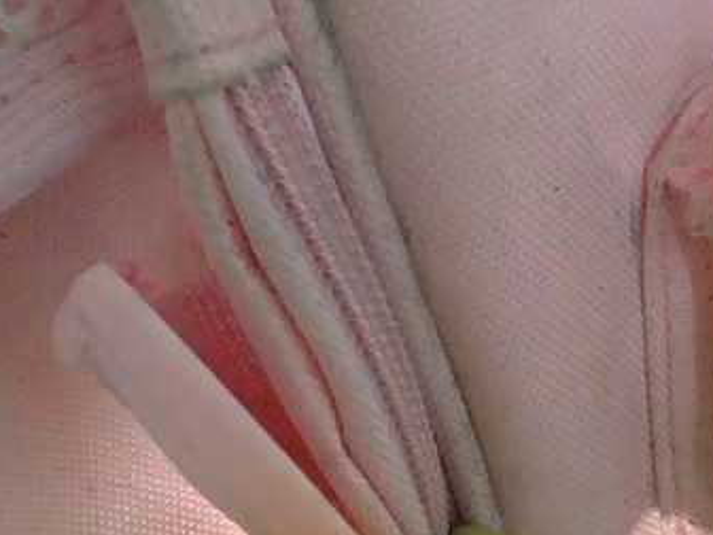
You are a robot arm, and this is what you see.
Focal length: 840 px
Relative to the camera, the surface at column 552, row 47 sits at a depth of 9.3 cm.
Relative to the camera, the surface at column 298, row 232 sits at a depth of 8.3 cm.
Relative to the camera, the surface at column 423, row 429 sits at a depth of 9.0 cm.
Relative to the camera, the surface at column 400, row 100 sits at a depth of 8.6 cm.
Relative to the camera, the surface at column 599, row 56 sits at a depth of 9.6 cm.
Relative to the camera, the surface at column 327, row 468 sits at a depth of 8.4 cm.
